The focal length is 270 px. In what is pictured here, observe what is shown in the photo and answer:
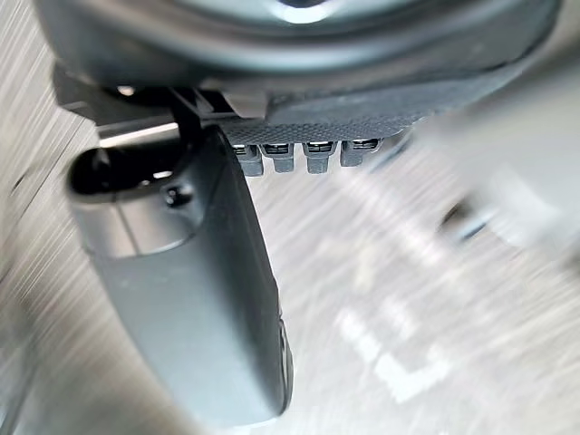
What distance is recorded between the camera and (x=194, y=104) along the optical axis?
5.6cm

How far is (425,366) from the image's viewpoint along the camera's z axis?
70.8 centimetres

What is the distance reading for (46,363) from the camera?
3.363 ft

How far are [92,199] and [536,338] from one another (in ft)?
2.860

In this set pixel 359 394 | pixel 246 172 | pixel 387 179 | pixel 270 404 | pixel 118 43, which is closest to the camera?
pixel 118 43

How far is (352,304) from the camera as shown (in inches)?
27.50

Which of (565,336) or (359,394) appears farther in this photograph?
(359,394)

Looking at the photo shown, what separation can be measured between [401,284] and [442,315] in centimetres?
12.4

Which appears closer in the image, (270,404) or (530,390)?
(270,404)

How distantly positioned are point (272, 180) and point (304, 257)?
20.8cm

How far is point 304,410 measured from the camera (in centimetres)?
84.4

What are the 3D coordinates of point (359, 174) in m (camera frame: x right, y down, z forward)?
(0.141, -0.100, 0.597)

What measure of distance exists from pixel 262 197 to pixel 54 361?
1064 mm

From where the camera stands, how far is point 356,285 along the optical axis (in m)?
0.682

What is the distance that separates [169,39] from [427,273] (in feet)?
2.273

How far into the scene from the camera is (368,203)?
61.3cm

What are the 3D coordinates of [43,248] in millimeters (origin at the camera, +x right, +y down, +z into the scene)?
(-778, 89, 846)

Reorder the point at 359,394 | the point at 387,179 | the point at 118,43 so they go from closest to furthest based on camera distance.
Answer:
the point at 118,43 < the point at 387,179 < the point at 359,394

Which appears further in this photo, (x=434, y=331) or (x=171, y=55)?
(x=434, y=331)

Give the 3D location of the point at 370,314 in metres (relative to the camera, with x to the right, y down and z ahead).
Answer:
(0.193, 0.242, 0.697)

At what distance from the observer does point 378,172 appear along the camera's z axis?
1.928 feet

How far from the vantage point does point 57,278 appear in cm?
87.4

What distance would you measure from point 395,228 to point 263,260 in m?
0.596
